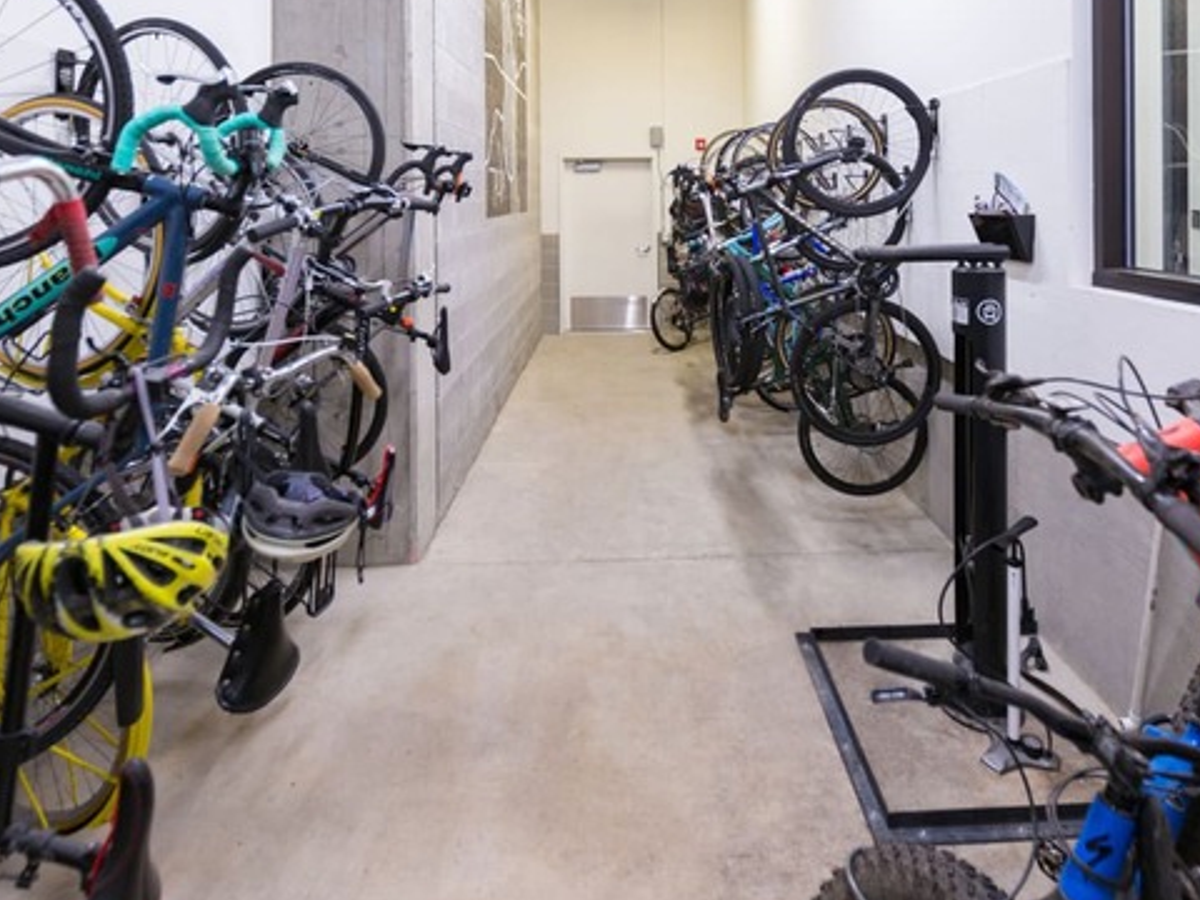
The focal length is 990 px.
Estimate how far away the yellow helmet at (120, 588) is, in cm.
127.6
